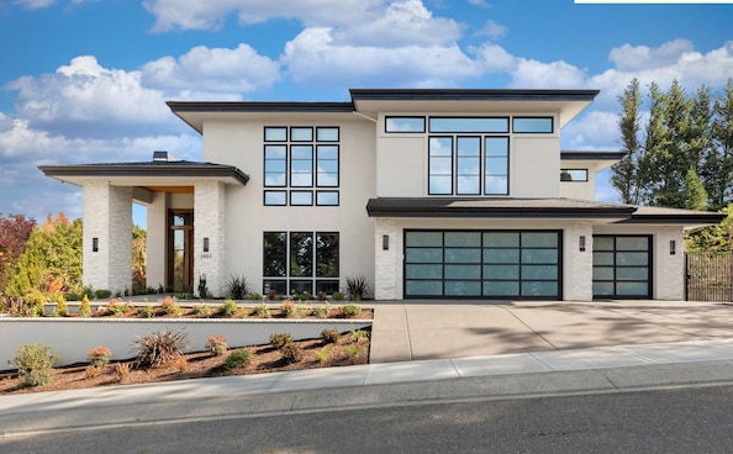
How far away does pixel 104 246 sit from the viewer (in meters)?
18.7

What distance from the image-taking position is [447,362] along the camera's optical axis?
9.80 meters

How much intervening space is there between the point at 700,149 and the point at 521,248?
2640 centimetres

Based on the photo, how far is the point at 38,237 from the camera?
2667 centimetres

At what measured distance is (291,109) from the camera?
19002 millimetres

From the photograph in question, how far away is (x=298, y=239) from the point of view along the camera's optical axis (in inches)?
776

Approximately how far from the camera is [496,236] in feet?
60.1

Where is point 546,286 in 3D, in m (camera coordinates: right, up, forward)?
(6.23, -2.07, 18.14)

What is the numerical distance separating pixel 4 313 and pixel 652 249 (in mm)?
21220

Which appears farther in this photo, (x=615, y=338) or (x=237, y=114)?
(x=237, y=114)

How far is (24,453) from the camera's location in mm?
6703

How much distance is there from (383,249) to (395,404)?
1030cm

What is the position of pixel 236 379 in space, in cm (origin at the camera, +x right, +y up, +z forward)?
(-241, -283, 977)

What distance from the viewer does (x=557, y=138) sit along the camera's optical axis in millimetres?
18193

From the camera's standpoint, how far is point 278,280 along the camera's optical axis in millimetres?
19657

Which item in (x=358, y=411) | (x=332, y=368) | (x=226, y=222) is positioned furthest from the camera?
(x=226, y=222)

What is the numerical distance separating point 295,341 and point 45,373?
17.9 ft

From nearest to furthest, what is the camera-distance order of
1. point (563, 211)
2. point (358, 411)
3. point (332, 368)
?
point (358, 411)
point (332, 368)
point (563, 211)

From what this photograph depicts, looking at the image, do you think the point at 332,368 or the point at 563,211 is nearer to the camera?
the point at 332,368

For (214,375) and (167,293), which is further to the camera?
(167,293)

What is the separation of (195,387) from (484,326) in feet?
22.7

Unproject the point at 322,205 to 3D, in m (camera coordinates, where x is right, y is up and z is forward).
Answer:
(-1.65, 0.81, 19.75)

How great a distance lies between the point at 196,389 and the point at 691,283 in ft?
68.6
